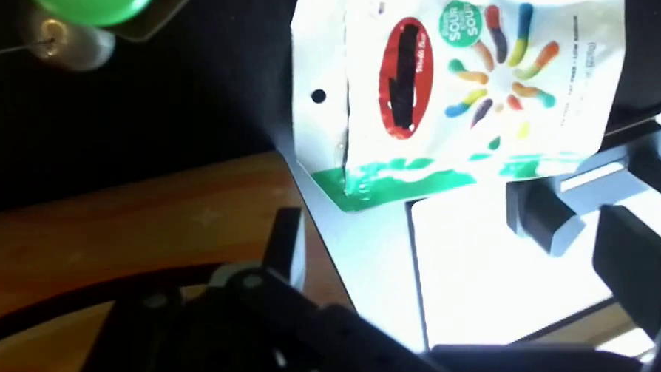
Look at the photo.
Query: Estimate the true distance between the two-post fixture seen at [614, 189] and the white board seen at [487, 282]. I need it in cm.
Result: 12.5 cm
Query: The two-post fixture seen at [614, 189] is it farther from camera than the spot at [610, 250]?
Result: yes
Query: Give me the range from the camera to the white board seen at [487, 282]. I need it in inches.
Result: 18.0 in
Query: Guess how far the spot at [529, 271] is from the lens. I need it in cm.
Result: 46.6 cm
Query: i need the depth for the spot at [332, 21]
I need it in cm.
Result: 28.8 cm
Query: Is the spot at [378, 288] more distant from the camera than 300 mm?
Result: yes
